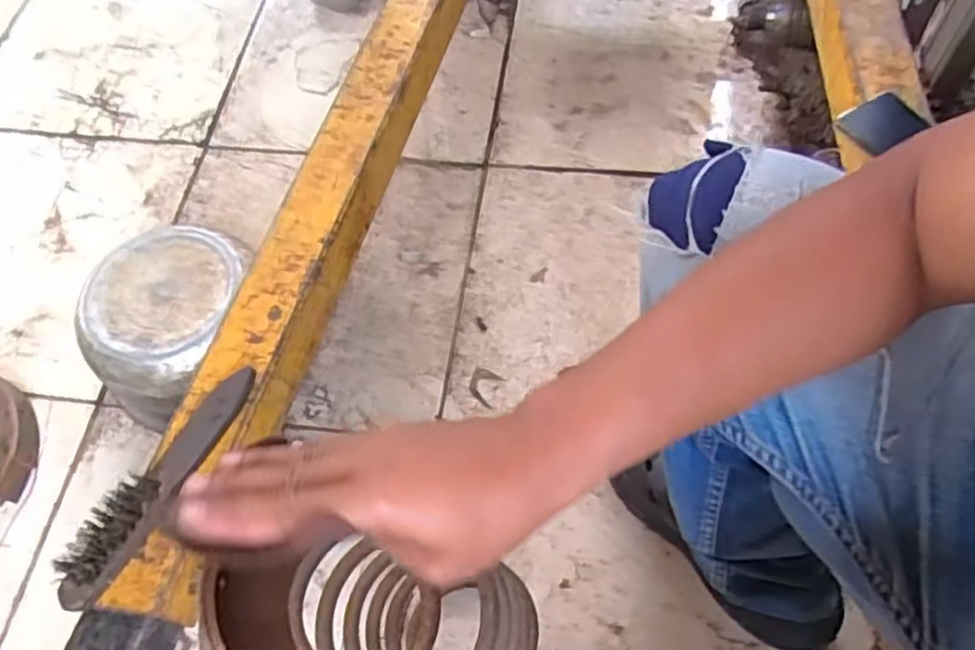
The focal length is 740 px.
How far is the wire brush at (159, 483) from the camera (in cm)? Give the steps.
Opposite edges: (241, 368), (63, 609)
Physical size across the view ≈ 25.7 cm
Apparent size = √((241 - 63)² + (609 - 368)²) = 300 px
Distance = focal length · physical size / apparent size = 740 · 25.7 / 300 = 63.4 cm
